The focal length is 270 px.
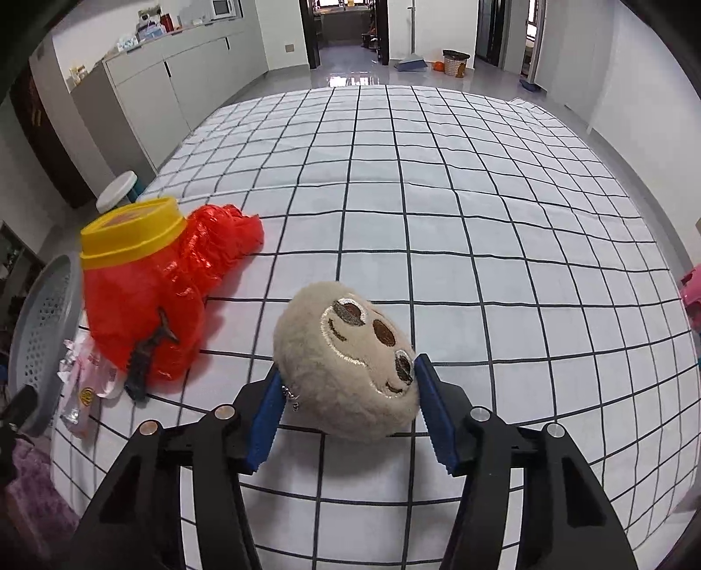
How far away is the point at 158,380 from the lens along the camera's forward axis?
13.7cm

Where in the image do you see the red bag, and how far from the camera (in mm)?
(145,298), 121 mm

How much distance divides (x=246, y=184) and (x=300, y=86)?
7.298 ft

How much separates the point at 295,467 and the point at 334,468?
21mm

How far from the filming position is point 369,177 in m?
0.23

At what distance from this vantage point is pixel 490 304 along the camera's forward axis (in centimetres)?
15.8

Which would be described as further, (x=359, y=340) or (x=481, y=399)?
(x=481, y=399)

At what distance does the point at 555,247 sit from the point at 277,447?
0.25m

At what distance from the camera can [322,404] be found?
0.312ft

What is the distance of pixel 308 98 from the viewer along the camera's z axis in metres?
0.36

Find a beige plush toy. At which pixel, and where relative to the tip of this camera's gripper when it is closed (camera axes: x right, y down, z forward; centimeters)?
(351, 364), offset (-0.1, -1.3, -3.2)

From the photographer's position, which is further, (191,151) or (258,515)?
(191,151)

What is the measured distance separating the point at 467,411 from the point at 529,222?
0.19m

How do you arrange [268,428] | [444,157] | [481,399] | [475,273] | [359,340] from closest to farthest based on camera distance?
[268,428], [359,340], [481,399], [475,273], [444,157]

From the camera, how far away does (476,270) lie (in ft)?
0.56

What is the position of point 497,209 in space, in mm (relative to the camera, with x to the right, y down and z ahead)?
(126, -77, 200)

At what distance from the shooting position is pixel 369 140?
0.26 m

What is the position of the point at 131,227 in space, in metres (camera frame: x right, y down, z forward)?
(-0.111, -0.036, 0.098)

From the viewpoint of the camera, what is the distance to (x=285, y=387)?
0.341ft
